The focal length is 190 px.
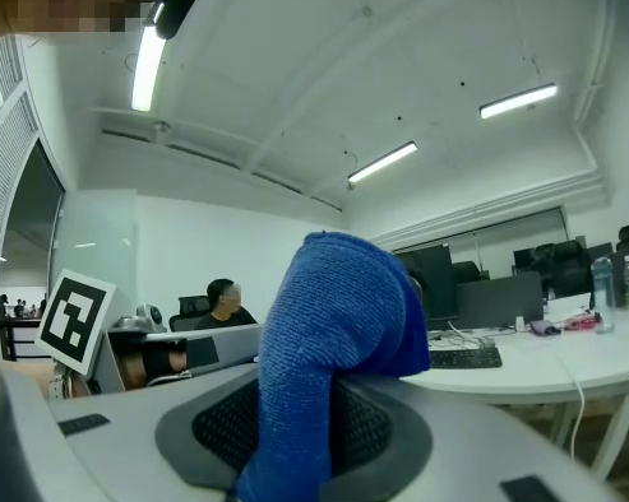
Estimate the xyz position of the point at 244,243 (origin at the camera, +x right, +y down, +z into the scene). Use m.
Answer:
(-1.053, -0.117, 2.780)

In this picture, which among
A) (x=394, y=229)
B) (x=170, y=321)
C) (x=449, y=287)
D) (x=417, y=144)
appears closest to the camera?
(x=449, y=287)

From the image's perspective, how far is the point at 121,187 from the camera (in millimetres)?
1723

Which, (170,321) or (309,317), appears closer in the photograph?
(309,317)

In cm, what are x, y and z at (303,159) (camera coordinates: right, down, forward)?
(-19.1, -170.4, 344.3)

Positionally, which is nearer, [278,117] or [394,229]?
[278,117]

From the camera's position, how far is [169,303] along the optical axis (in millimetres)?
1822

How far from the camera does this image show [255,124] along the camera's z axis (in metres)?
2.522

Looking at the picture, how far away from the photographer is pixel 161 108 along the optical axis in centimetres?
175.3

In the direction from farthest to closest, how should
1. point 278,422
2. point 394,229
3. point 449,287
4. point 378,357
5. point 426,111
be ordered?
point 394,229 > point 426,111 > point 449,287 > point 378,357 > point 278,422

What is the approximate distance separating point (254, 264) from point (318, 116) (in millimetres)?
2377

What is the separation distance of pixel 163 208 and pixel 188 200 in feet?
1.196

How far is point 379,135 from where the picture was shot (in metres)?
2.953

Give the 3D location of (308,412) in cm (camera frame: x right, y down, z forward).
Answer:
(-0.1, 6.5, 6.3)

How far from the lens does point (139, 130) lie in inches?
78.68

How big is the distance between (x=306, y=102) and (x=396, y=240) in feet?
10.175

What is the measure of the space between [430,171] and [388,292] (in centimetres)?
443.7

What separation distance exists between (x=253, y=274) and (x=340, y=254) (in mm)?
2814

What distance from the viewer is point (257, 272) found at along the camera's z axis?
2.785 m

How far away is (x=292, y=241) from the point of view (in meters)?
3.498

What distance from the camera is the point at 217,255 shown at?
2.430m

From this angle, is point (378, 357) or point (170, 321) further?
point (170, 321)

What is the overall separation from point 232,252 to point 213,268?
1.212ft
